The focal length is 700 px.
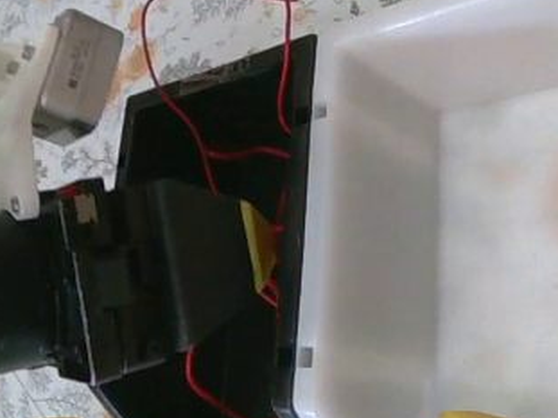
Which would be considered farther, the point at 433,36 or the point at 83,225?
the point at 433,36

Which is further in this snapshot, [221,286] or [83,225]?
[221,286]

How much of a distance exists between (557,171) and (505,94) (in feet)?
0.13

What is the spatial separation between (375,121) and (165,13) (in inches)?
9.95

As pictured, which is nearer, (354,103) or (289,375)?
(289,375)

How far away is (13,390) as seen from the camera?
19.71 inches

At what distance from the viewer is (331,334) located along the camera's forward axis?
24.6cm

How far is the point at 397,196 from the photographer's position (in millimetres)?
293

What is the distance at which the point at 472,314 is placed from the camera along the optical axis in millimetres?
284

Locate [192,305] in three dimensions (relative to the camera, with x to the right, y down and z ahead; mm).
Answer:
(-29, 32, 234)

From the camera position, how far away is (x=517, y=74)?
27.3 cm

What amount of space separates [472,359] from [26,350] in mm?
168

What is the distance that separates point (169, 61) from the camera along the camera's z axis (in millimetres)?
468

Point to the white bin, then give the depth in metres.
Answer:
[481, 164], 0.297 metres

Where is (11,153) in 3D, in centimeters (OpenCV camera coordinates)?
(-8.7, -1.8, 22.3)

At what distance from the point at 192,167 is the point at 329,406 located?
161 millimetres

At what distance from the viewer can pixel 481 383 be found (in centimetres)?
27.6

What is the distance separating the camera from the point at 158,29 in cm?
48.6
